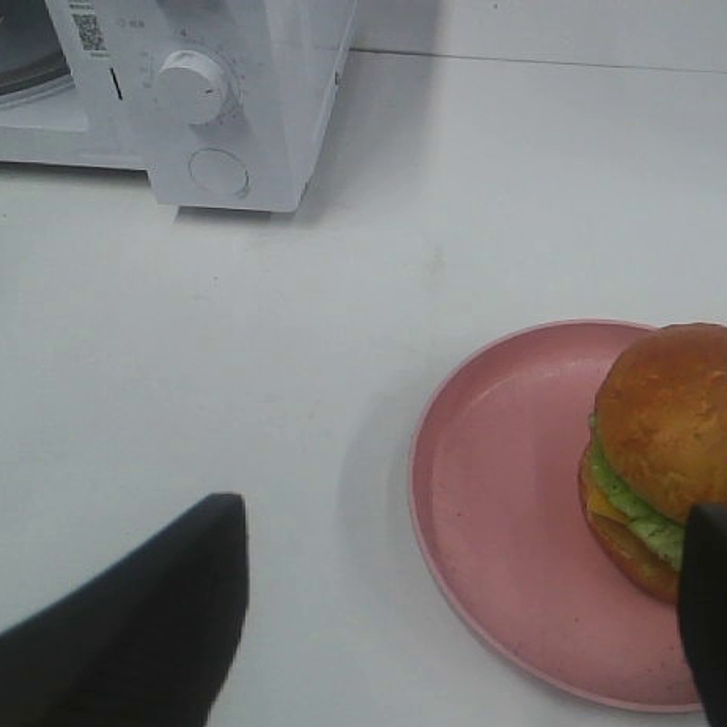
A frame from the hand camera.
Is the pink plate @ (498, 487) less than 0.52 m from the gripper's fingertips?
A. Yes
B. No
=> A
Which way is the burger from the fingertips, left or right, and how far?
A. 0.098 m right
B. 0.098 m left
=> A
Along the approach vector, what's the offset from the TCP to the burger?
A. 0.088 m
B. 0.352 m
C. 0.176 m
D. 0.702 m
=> C
